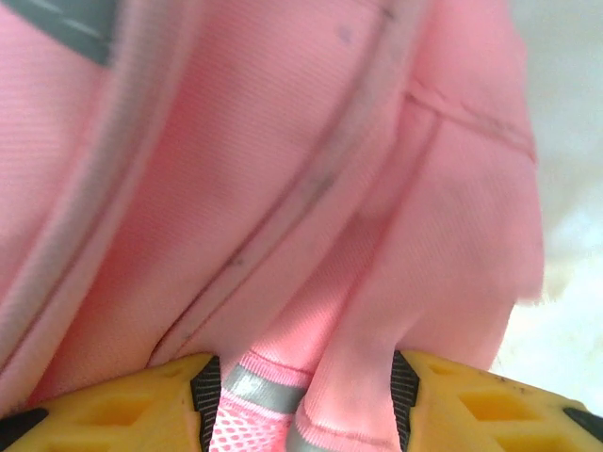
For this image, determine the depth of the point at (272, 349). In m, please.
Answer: 0.092 m
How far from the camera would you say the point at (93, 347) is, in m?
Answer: 0.071 m
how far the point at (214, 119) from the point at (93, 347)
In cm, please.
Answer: 5.0 cm
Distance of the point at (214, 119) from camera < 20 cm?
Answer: yes
